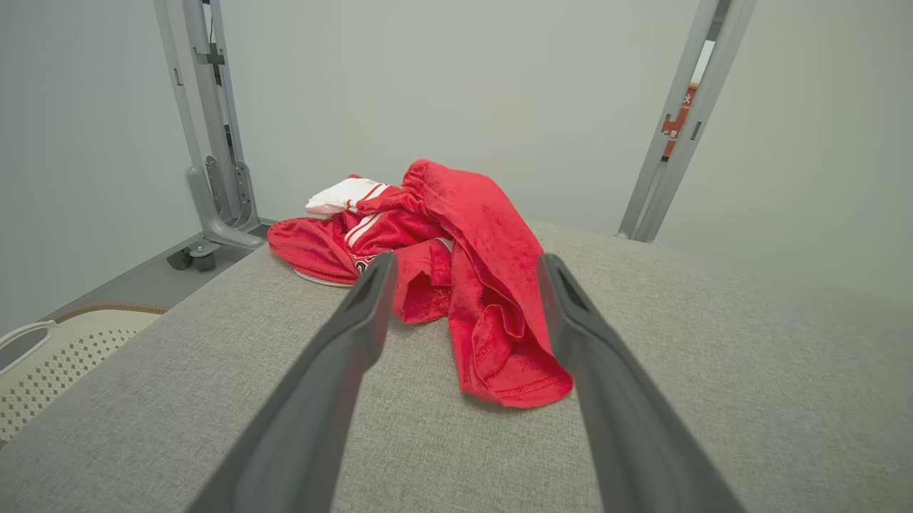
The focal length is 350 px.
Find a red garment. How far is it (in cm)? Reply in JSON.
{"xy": [471, 283], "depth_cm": 26.9}
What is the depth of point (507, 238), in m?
0.31
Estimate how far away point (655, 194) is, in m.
0.74
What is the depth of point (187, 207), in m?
0.84
